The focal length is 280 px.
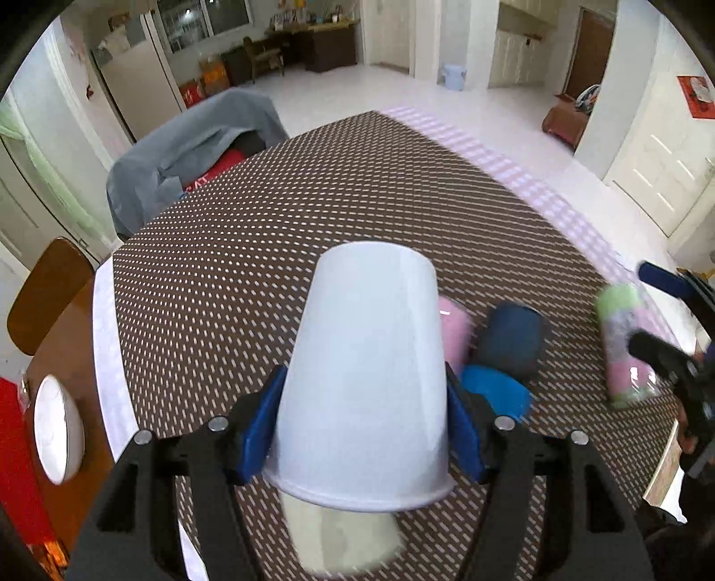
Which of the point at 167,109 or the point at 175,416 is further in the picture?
the point at 167,109

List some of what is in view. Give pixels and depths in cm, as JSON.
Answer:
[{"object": "brown dotted table", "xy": [268, 250], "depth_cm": 32.4}, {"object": "white paper cup", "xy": [367, 371], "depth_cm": 7.6}]

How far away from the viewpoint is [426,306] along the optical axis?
0.094 metres

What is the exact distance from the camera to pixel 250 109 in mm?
537

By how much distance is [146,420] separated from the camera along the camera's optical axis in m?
0.227

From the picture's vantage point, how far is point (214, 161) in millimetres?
545

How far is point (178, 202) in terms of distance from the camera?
0.400 metres

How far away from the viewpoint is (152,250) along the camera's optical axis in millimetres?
349

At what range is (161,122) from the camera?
83.18 inches

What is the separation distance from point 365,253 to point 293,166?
38.8 cm

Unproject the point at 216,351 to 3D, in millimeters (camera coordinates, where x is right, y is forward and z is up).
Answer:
(-154, 265, -56)

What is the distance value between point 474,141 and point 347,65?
3720 mm

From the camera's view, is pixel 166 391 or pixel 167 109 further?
pixel 167 109

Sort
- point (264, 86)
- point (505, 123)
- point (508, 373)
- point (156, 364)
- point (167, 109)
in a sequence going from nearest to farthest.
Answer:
point (508, 373), point (156, 364), point (505, 123), point (167, 109), point (264, 86)

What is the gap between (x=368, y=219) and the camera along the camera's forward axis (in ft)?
1.096

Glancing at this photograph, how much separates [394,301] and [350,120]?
52.5 centimetres

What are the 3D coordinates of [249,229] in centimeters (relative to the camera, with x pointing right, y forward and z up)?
(-14.8, 34.3, 9.5)

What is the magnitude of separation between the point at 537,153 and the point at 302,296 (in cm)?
226.8
